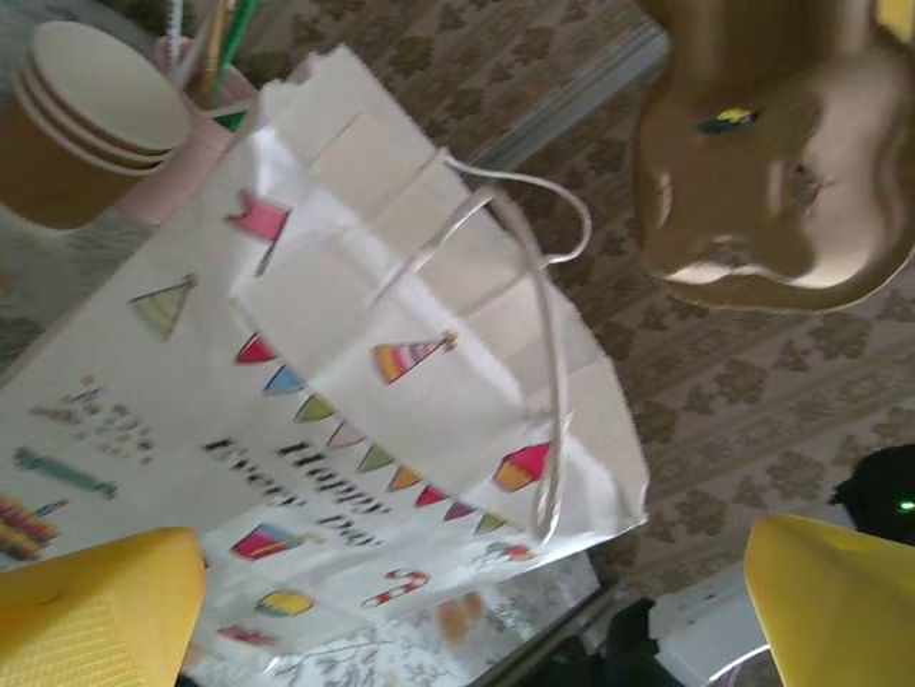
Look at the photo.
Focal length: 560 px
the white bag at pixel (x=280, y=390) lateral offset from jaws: left by 6.2cm
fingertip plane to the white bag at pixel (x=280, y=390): 9.0cm
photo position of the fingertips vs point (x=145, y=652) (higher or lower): higher
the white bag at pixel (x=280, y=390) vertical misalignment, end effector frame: down by 2.2cm
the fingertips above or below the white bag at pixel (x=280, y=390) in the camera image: below
